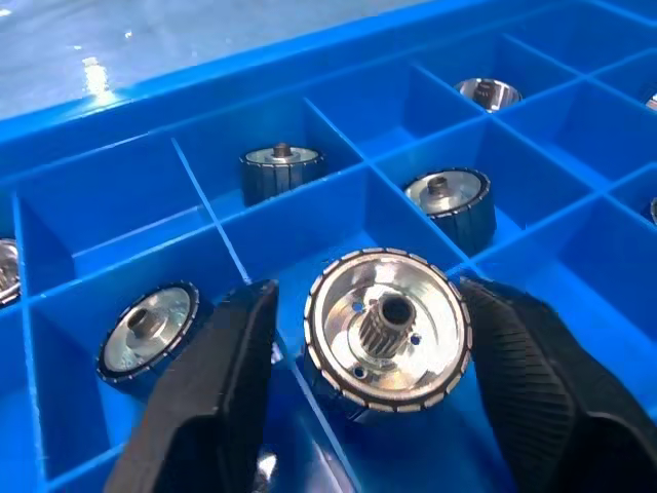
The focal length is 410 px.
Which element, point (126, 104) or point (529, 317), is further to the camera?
point (126, 104)

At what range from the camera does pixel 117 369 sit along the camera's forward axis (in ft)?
0.359

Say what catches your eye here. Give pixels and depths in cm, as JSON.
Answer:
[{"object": "roller", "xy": [388, 344], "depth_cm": 9.1}]

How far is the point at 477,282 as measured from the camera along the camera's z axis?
0.097m

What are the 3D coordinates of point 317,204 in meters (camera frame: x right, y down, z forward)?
(-0.001, -0.015, 0.143)

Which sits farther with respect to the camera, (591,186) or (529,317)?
(591,186)

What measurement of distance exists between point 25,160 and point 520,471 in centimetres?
15.4

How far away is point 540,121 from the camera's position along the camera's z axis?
0.178 meters

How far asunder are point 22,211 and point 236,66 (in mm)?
86

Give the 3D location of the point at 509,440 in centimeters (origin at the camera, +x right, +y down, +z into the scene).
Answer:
(3.6, 3.7, 7.6)

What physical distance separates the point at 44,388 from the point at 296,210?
0.086 meters

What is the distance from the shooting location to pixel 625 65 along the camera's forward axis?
176mm

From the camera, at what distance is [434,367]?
0.091m

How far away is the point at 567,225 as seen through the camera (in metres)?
0.135

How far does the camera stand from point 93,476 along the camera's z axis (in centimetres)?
8.1

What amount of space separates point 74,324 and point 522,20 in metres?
0.230

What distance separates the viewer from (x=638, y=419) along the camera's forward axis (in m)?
0.059

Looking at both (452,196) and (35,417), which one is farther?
(452,196)
